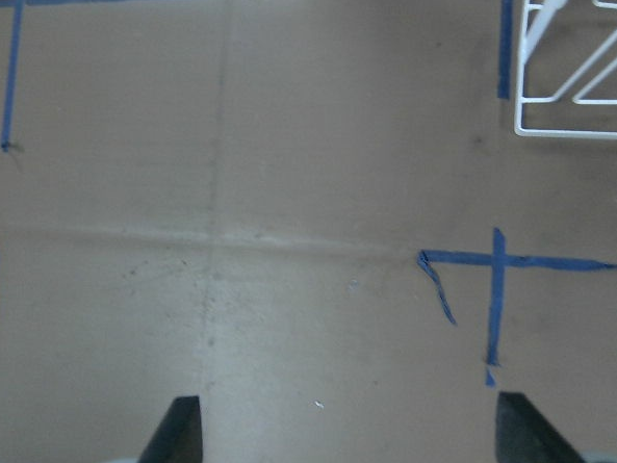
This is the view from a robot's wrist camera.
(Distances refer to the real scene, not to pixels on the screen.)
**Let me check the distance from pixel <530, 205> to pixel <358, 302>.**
I'd say 164 millimetres.

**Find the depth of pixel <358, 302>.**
Looks like 419 millimetres.

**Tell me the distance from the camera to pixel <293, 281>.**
Somewhere near 432 millimetres.

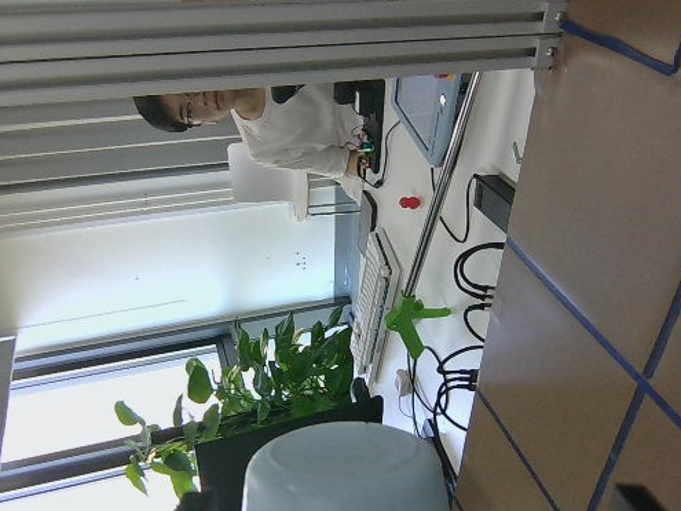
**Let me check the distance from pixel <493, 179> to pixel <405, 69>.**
I'd say 346 millimetres.

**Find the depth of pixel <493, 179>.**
Looks like 848 millimetres.

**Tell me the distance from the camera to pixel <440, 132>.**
Somewhere near 940 millimetres.

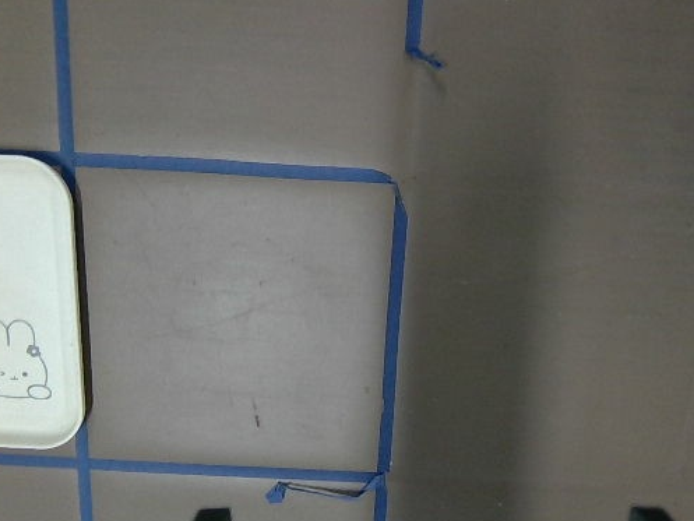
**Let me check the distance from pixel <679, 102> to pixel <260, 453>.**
I'd say 410 millimetres.

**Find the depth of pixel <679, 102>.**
Looks like 445 millimetres.

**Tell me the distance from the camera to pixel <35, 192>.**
Somewhere near 483 millimetres.

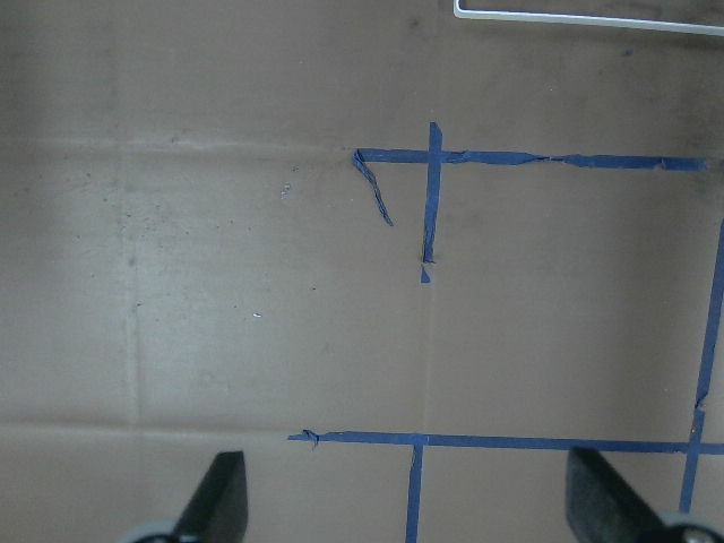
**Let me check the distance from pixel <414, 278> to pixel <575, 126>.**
I'd say 175 millimetres.

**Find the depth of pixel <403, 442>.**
Looks like 458 millimetres.

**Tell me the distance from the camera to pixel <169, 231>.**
Somewhere near 429 millimetres.

